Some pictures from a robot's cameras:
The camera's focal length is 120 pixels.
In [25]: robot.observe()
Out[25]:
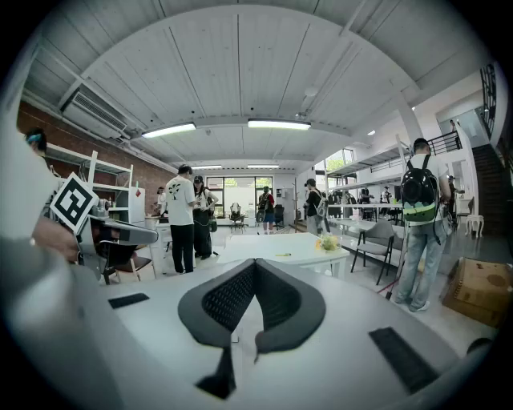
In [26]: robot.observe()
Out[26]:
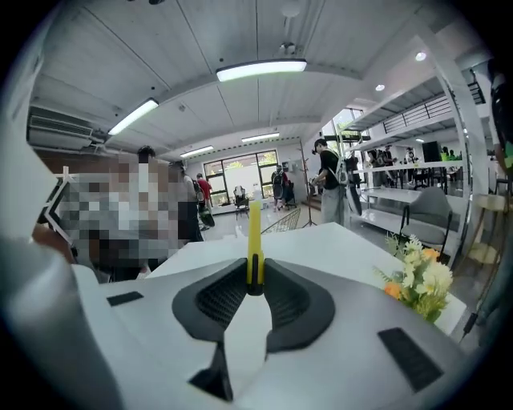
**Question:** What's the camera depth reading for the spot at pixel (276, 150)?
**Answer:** 490 centimeters.

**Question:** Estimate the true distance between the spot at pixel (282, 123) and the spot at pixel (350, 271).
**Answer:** 400 centimeters.

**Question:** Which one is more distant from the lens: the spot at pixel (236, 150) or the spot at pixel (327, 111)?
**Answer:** The spot at pixel (236, 150).

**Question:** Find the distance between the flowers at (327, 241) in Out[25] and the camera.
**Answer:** 70 centimeters.

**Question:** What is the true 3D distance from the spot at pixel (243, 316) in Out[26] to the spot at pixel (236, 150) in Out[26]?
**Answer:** 544 centimeters.

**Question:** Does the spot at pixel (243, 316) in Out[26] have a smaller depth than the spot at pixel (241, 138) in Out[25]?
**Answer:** Yes.

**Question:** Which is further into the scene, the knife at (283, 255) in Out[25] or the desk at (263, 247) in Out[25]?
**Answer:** The desk.

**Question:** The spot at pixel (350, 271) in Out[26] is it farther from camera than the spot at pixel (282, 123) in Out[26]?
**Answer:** No.

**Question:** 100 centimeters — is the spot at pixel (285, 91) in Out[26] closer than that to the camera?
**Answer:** No.

